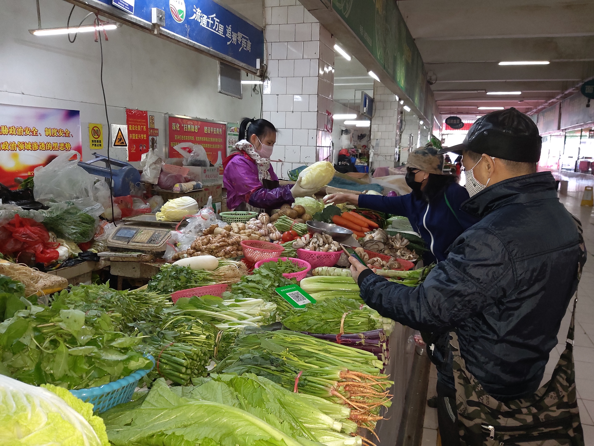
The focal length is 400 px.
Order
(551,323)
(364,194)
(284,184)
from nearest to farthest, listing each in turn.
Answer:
1. (551,323)
2. (364,194)
3. (284,184)

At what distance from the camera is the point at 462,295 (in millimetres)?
1700

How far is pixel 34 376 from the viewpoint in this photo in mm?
1237

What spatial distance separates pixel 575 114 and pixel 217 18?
73.7 ft

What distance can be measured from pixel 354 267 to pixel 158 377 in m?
1.16

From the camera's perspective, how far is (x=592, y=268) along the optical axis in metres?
8.36

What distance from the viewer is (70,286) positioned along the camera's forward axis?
10.3ft

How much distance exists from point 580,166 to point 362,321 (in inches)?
1051

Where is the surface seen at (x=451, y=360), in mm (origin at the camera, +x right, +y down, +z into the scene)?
(841, 747, 2193)

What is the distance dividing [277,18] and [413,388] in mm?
5461

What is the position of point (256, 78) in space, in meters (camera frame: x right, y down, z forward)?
(-0.66, -2.39, 6.64)

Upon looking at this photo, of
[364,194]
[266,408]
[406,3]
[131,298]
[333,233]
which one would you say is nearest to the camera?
[266,408]

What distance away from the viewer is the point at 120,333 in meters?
1.44

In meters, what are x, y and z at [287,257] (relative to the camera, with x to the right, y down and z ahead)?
(-0.08, 0.31, 3.62)

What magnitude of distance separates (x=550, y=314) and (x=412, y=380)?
2623mm

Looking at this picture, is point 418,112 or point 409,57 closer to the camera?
point 409,57

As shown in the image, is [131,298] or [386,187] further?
[386,187]

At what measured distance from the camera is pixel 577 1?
932 cm

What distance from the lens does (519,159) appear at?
1.86 metres

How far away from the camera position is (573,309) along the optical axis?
2.04 m

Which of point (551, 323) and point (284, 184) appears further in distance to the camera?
point (284, 184)

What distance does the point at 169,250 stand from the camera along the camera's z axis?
411cm

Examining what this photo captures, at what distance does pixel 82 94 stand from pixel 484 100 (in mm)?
22760
